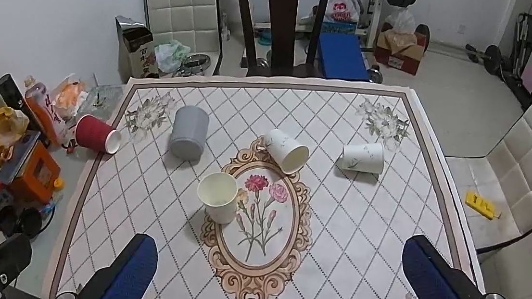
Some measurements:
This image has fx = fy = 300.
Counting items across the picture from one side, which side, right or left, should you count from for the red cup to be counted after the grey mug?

right

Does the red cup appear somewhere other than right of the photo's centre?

yes

